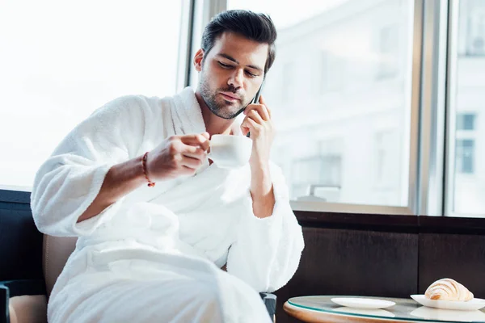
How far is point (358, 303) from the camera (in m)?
1.774
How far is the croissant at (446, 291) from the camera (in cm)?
185.7
